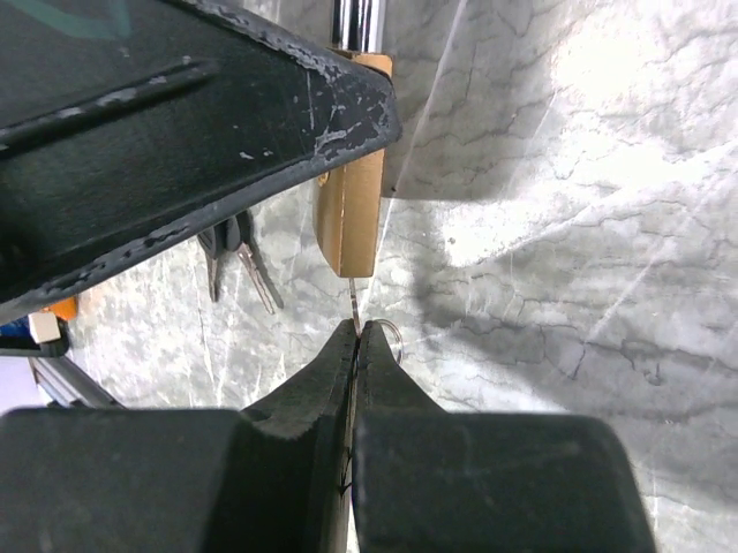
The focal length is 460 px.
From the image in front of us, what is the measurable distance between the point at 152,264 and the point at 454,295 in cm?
23.1

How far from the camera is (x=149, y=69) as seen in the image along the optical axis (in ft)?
0.24

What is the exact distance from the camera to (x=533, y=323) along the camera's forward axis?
0.13m

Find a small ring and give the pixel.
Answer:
(396, 334)

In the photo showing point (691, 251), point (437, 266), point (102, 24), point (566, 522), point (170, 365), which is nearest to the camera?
point (566, 522)

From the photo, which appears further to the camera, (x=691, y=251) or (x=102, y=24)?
(x=691, y=251)

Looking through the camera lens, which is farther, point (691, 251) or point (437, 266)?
point (437, 266)

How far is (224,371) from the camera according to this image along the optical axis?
27.5 centimetres

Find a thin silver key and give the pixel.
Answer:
(354,302)

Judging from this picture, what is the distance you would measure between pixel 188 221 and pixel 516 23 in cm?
9.4

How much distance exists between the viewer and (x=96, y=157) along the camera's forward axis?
77 millimetres

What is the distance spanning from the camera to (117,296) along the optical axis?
364mm

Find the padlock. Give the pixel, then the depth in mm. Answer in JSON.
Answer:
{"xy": [352, 218], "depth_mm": 103}

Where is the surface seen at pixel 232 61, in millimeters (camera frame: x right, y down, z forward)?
(-25, -37, 78)

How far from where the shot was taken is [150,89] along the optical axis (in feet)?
0.24

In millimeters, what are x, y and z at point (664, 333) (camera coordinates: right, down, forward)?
(72, 15, 112)

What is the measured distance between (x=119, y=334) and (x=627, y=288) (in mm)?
398

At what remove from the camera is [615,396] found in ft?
0.41

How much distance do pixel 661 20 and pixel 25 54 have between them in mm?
120

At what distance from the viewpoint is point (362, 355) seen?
0.11 m
